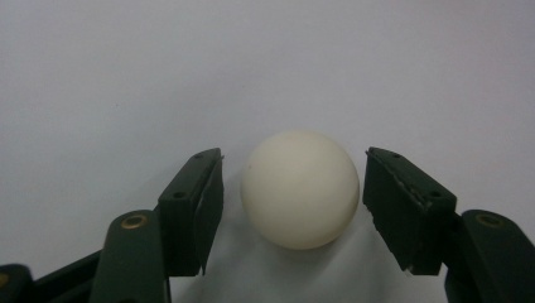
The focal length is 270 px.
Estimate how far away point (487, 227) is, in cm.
6.1
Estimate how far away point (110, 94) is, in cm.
13.4
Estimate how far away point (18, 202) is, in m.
0.10
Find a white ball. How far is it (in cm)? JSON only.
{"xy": [299, 179], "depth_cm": 7.9}
